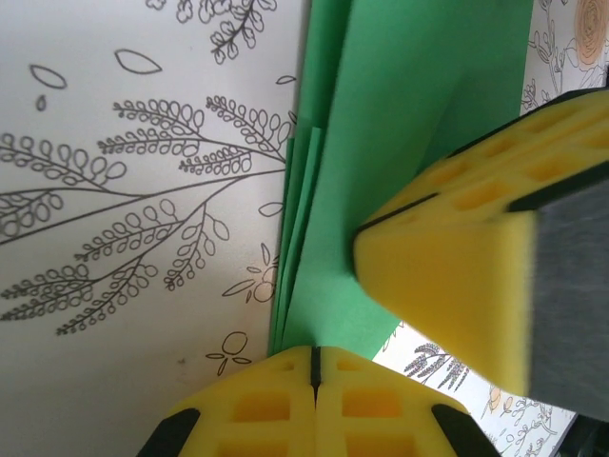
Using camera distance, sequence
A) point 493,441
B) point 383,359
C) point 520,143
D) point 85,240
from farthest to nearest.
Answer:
point 493,441, point 383,359, point 520,143, point 85,240

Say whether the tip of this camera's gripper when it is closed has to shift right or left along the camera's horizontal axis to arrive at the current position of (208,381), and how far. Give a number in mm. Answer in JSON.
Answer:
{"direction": "left", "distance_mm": 23}

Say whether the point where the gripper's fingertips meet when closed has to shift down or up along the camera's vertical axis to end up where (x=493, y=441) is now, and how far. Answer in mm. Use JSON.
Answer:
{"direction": "down", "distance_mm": 70}

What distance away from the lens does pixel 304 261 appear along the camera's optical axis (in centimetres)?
8.5

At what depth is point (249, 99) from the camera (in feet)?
0.243

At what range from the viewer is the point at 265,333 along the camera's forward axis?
86 millimetres

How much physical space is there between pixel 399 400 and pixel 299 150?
0.175 feet

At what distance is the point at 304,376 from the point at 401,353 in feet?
0.187

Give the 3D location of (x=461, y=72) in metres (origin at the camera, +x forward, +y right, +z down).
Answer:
(0.106, 0.044, -0.045)

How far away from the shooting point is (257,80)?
74 millimetres

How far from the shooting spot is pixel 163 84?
6.4 cm

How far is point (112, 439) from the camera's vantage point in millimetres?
69

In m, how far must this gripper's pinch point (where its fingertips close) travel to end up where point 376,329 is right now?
0.022

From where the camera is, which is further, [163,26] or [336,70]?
[336,70]

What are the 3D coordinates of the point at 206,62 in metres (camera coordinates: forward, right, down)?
(0.068, -0.019, -0.031)

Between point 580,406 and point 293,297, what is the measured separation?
0.188 feet

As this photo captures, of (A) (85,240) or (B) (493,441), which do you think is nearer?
(A) (85,240)

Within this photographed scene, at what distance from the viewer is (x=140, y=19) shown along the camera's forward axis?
60 mm

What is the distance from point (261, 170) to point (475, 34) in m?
0.078

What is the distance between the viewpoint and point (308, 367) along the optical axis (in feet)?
0.254

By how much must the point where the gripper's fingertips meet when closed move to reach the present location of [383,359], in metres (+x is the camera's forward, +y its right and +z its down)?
(0.021, 0.022, 0.006)

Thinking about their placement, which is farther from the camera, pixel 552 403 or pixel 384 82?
pixel 384 82

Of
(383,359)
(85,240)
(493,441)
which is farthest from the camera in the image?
(493,441)

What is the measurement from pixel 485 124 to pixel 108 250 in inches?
4.34

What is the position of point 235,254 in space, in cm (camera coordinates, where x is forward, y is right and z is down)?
(7.8, -1.5, 0.5)

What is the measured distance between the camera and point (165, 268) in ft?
0.229

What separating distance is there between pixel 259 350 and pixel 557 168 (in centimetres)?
7.1
